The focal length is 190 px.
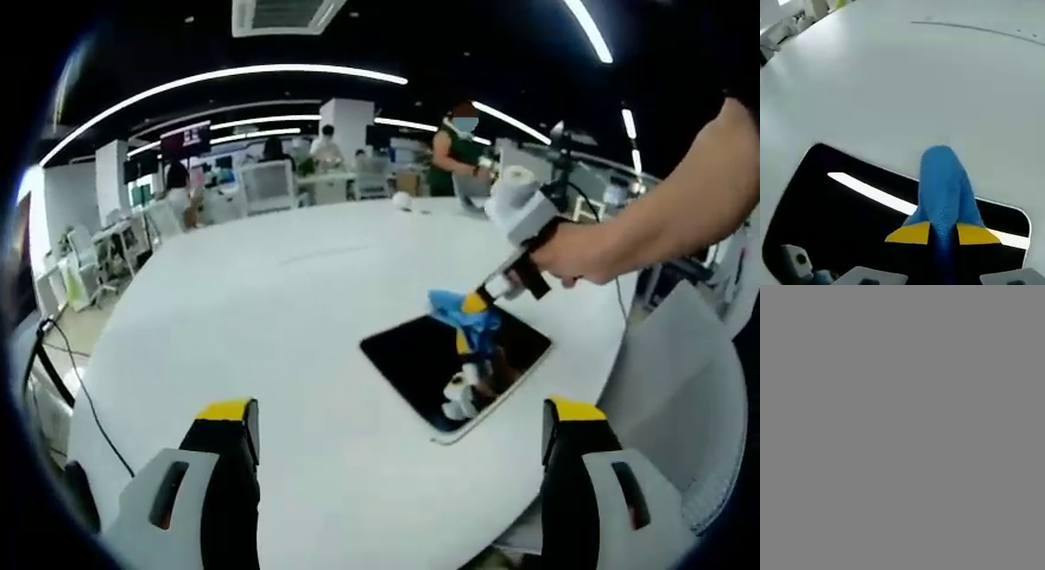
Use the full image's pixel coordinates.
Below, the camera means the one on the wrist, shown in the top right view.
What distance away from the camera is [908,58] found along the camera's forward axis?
10.30 inches

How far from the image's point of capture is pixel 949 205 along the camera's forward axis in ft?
0.36

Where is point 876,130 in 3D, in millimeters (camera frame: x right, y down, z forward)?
(-27, -12, 195)

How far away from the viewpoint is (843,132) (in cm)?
20.5

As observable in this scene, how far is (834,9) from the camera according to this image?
3.34 meters

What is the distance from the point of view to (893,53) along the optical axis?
27.8cm

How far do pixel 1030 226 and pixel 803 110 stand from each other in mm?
301

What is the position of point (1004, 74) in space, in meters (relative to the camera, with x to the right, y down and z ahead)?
(0.130, -0.090, 0.207)

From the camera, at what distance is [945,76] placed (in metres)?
0.22

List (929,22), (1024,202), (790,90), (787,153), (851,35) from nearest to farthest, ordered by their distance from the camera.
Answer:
1. (1024,202)
2. (787,153)
3. (790,90)
4. (929,22)
5. (851,35)

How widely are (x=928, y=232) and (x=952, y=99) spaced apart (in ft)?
0.49

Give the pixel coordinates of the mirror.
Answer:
(861, 215)

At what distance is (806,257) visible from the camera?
130 millimetres

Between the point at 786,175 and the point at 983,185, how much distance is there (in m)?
0.21

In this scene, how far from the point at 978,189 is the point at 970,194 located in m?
0.02

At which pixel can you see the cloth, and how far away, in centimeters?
[942, 189], 11.8 centimeters

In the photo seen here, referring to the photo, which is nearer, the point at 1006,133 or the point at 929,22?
the point at 1006,133

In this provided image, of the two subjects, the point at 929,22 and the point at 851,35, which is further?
the point at 851,35

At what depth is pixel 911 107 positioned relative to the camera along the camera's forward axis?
204mm
